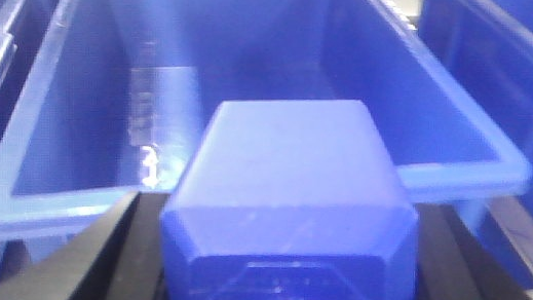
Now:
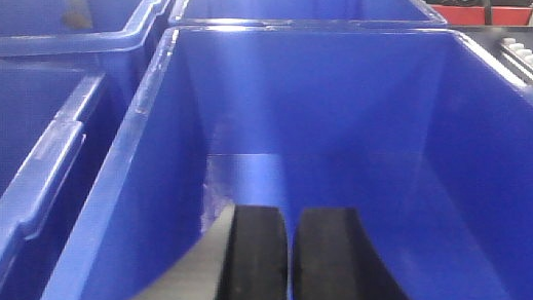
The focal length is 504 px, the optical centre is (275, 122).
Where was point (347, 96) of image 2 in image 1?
[251, 13]
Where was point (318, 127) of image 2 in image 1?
[228, 42]
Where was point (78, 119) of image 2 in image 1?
[8, 32]
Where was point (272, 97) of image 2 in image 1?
[185, 15]
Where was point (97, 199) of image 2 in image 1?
[30, 89]
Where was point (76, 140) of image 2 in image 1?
[9, 48]
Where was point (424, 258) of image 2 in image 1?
hidden
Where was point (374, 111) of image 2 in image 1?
[275, 26]
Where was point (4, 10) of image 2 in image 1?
out of view
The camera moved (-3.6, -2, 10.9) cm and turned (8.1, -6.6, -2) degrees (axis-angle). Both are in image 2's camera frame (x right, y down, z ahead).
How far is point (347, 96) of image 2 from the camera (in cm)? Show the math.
Same point in image 1: (251, 13)
Lens distortion: small
Corrected for the turn = (251, 13) rotated by (-8.1, 6.6, 2) degrees = (312, 86)
Shift in x = 312 - 347 = -35 px
Pixels from centre = 312 - 275 = 37 px
Depth = (focal length · move right - pixels from centre · move ahead) / shift = (504 · (-3.6) - 37 · 10.9) / (-35) = (-1814.4 - 403.3) / (-35) = -2217.7 / (-35) = 63.4 cm
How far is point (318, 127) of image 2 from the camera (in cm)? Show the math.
Same point in image 1: (228, 42)
Lens distortion: small
Corrected for the turn = (228, 42) rotated by (-8.1, 6.6, 2) degrees = (288, 114)
Shift in x = 288 - 318 = -30 px
Pixels from centre = 288 - 275 = 13 px
Depth = (focal length · move right - pixels from centre · move ahead) / shift = (504 · (-3.6) - 13 · 10.9) / (-30) = (-1814.4 - 141.7) / (-30) = -1956.1 / (-30) = 65.2 cm
